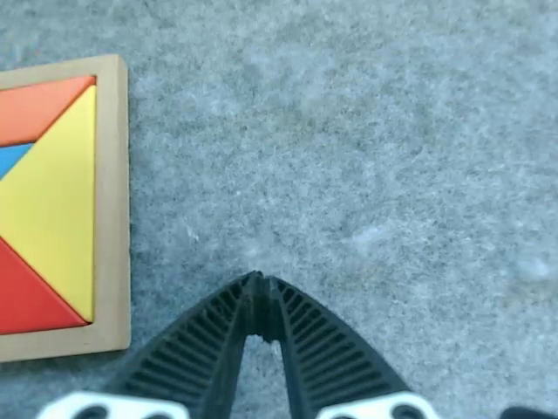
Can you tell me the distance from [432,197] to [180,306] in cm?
10.3

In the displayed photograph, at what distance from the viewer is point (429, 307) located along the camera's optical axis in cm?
13.9

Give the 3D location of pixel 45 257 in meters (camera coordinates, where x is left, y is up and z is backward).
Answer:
(0.090, -0.017, -0.146)

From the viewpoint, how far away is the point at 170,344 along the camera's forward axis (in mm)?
92

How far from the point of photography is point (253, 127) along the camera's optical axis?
0.162 meters

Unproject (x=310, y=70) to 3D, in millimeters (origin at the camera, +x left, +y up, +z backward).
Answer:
(-9, 59, -165)

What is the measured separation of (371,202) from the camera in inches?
5.89

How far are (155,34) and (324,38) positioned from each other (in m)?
0.076

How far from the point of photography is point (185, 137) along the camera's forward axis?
16.3 centimetres

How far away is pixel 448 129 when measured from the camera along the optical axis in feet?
0.502

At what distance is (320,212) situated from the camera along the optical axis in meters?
0.151

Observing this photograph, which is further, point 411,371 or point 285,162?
point 285,162

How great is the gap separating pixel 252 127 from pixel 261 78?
22mm

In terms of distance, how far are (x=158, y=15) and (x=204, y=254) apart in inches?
4.44

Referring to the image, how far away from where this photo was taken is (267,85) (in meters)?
0.166

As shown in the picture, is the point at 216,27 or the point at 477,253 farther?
the point at 216,27

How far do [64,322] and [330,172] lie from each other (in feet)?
0.365

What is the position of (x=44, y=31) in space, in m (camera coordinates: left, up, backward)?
(0.114, 0.083, -0.184)

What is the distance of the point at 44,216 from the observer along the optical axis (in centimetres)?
15.0

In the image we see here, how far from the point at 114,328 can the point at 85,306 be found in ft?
0.044

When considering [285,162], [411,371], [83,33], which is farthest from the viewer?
[83,33]

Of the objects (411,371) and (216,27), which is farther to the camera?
(216,27)

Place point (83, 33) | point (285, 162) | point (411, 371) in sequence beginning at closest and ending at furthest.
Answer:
1. point (411, 371)
2. point (285, 162)
3. point (83, 33)
